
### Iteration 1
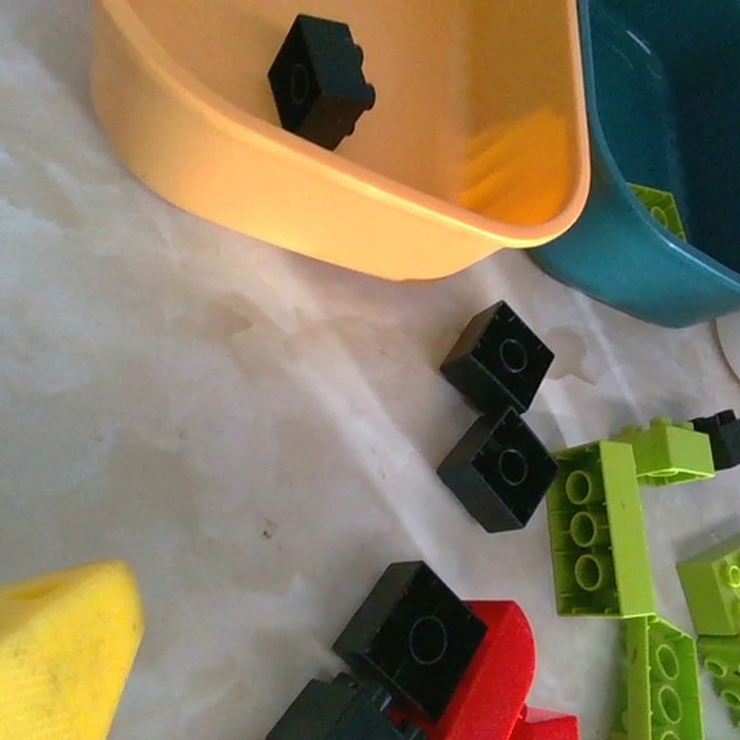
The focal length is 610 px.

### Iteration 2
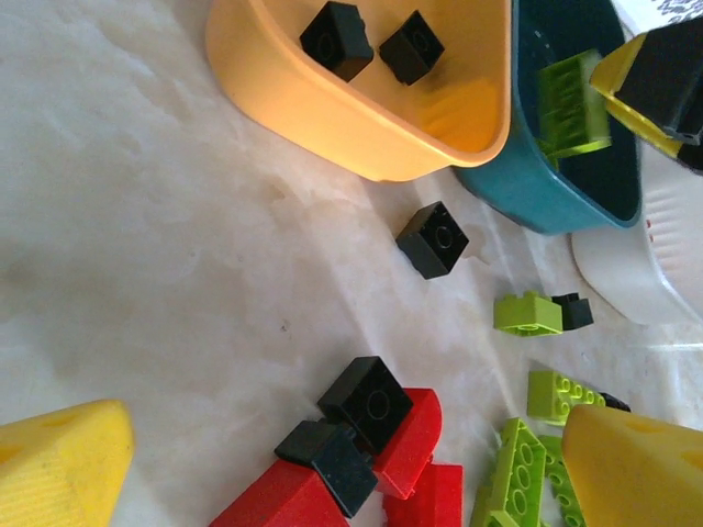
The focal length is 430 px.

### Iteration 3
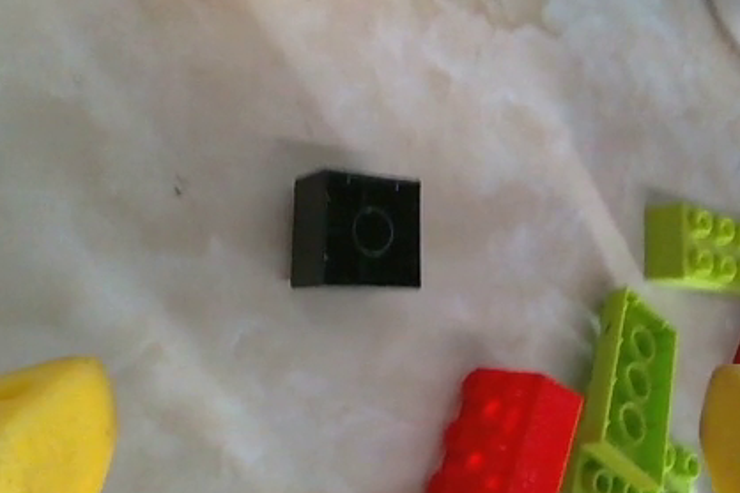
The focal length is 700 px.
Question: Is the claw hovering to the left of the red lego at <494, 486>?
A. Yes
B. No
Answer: A

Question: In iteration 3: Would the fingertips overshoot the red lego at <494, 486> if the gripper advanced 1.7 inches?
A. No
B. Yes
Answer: A

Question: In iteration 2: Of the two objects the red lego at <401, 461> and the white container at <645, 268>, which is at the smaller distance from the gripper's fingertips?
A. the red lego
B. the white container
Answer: A

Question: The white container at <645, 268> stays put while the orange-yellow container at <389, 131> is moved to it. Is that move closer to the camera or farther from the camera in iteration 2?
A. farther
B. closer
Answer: A

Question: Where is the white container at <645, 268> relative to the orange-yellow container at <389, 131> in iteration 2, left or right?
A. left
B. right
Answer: B

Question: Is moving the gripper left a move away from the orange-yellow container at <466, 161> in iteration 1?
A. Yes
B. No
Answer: A

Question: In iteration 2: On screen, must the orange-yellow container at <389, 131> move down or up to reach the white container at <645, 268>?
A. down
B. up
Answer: A

